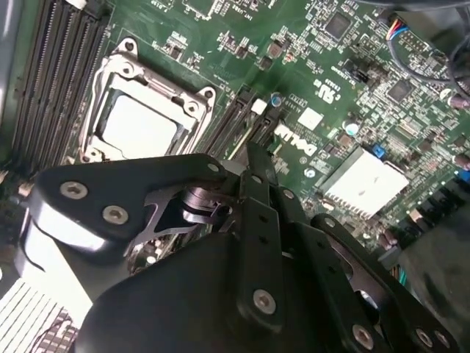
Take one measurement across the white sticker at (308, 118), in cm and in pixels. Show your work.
True span ≈ 1.3 cm
Endpoints: (302, 114), (318, 124)
Span in pixels = √((318 − 302)² + (124 − 114)²) = 19 px
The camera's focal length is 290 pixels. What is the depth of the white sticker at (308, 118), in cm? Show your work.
Depth = focal length × true span / span in pixels = 290 × 1.3 / 19 = 19.8 cm
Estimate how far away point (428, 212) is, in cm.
22.2
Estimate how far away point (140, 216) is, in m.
0.079
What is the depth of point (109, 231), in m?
0.070
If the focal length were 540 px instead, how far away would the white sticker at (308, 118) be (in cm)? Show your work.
Depth = focal length × true span / span in pixels = 540 × 1.3 / 19 = 36.9 cm
